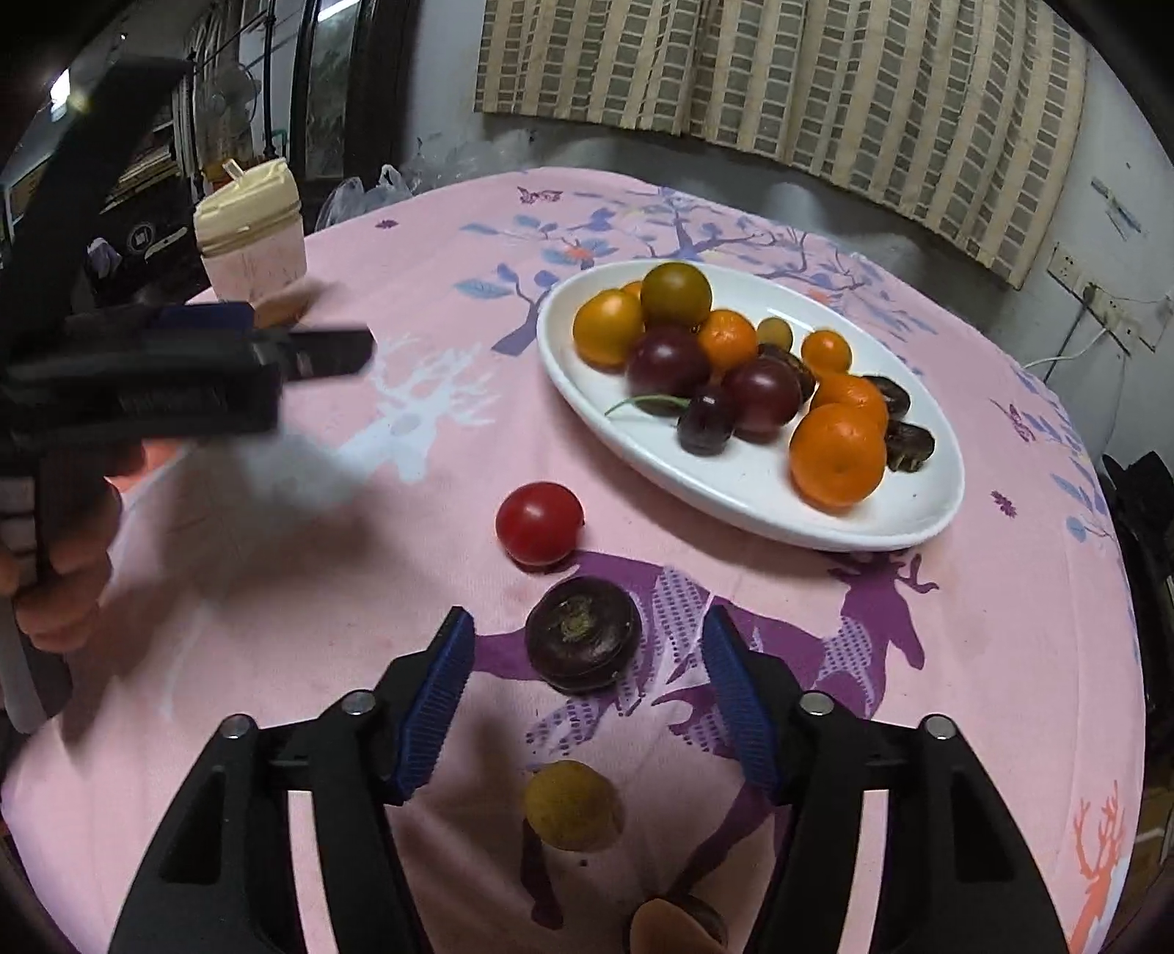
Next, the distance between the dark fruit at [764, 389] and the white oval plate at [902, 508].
About 9.7 cm.
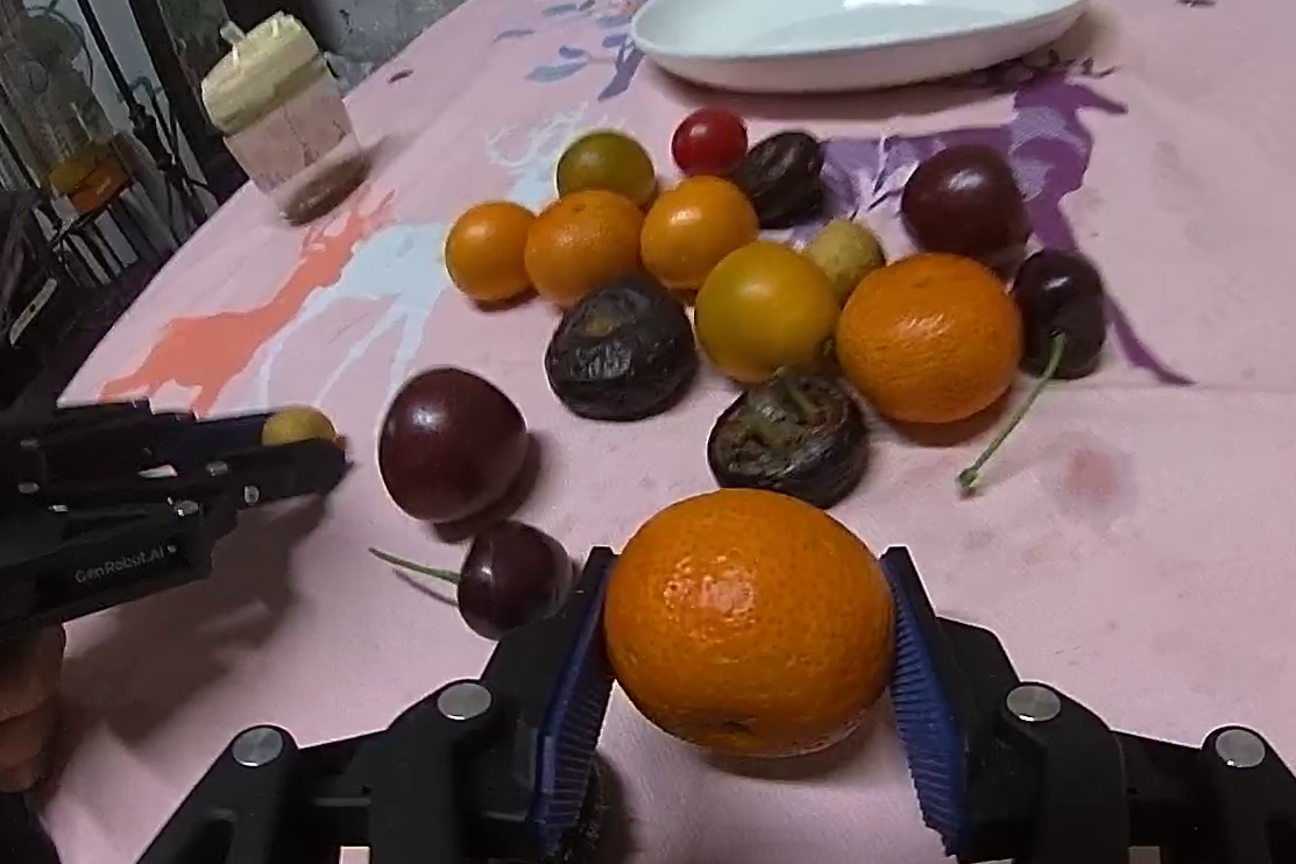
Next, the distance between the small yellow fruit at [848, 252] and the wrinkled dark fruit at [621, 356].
About 6.8 cm.
